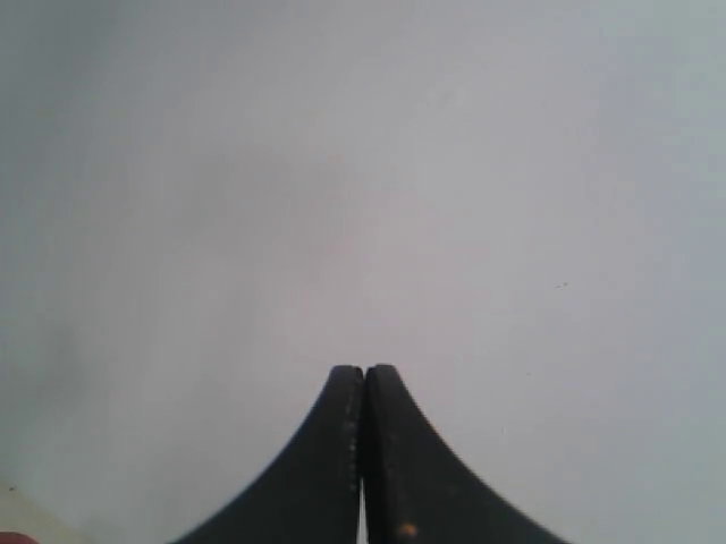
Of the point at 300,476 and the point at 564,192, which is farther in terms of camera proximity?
the point at 564,192

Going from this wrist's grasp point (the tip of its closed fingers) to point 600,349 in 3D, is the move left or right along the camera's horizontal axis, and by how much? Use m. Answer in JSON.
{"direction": "right", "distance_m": 0.265}

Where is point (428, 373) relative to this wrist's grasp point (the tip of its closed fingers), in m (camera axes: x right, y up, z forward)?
(0.083, -0.119, 0.566)

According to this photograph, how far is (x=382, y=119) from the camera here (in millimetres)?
723

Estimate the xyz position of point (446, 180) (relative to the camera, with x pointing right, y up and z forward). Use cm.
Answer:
(10.5, 8.6, 69.2)

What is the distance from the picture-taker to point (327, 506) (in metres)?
0.068

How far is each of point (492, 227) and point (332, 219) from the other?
20.9cm

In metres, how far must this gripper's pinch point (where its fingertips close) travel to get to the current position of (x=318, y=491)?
0.049

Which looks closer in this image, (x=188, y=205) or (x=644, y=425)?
(x=644, y=425)

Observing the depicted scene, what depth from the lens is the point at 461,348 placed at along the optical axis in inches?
26.55

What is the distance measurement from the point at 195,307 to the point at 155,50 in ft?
1.275

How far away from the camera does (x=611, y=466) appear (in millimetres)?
604

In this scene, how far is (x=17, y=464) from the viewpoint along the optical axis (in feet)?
2.861

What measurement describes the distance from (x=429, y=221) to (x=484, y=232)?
2.75 inches

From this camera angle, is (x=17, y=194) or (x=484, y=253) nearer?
(x=484, y=253)

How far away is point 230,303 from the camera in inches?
31.12

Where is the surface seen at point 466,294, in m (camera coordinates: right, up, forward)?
(0.128, -0.053, 0.675)

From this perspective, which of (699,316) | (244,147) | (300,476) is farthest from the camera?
(244,147)

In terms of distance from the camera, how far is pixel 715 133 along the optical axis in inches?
23.43

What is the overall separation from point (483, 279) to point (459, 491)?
0.612m

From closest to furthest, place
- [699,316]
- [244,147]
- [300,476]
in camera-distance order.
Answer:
[300,476], [699,316], [244,147]

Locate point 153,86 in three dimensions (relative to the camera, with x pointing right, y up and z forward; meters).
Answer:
(-0.310, 0.245, 0.841)

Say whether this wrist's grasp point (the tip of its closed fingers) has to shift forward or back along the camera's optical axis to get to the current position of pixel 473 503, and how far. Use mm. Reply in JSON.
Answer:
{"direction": "back", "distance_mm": 51}

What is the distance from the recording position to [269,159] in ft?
2.553

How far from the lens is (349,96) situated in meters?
0.738

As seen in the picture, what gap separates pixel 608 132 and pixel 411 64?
0.821ft

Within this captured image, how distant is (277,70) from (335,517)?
0.770 metres
